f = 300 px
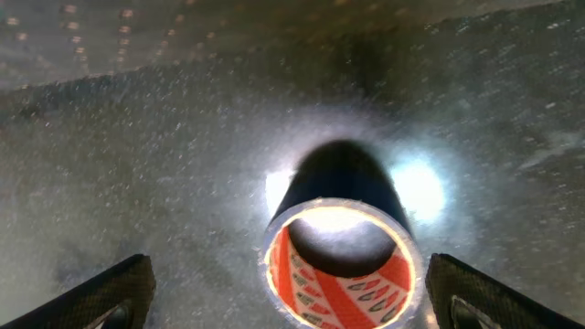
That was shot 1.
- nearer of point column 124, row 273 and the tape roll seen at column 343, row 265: point column 124, row 273
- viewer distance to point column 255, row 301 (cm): 25
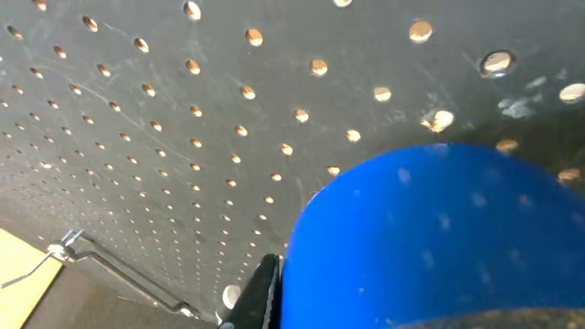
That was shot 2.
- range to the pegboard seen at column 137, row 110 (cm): 15
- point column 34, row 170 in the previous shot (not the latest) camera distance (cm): 26
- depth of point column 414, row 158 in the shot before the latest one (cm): 18
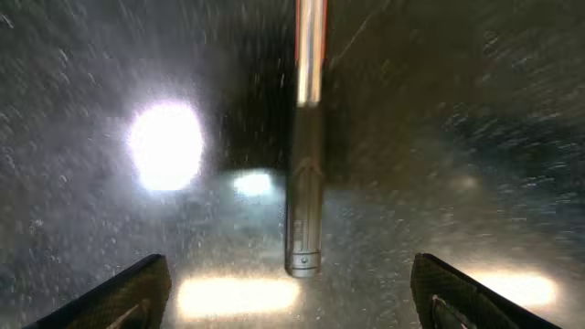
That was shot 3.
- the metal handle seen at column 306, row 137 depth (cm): 16
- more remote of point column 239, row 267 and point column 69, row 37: point column 239, row 267
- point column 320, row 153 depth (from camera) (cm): 17
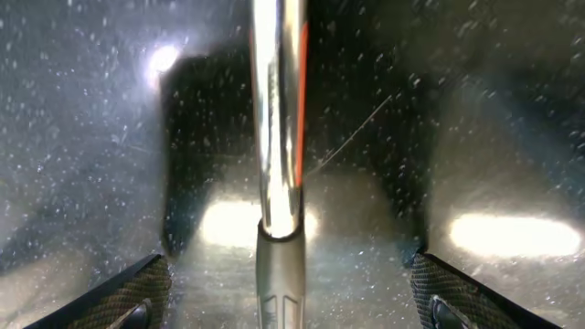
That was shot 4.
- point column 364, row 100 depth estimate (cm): 8
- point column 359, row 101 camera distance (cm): 8
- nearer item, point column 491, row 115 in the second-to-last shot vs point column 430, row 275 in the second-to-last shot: point column 430, row 275 in the second-to-last shot
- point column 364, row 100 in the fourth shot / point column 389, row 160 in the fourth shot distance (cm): 2
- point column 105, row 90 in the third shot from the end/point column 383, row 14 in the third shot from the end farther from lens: point column 105, row 90 in the third shot from the end
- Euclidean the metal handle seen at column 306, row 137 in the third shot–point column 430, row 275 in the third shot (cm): 10
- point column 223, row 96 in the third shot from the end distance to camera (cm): 12
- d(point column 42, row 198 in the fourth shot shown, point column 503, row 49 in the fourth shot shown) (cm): 14
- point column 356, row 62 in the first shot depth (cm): 17
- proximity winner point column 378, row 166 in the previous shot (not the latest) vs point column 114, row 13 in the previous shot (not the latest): point column 114, row 13 in the previous shot (not the latest)
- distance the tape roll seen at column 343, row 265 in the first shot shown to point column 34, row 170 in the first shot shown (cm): 28
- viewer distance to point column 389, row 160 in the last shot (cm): 9
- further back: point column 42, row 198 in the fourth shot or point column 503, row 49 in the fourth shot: point column 42, row 198 in the fourth shot
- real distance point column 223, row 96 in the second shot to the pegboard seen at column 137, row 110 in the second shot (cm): 6
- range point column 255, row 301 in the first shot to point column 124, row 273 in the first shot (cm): 19
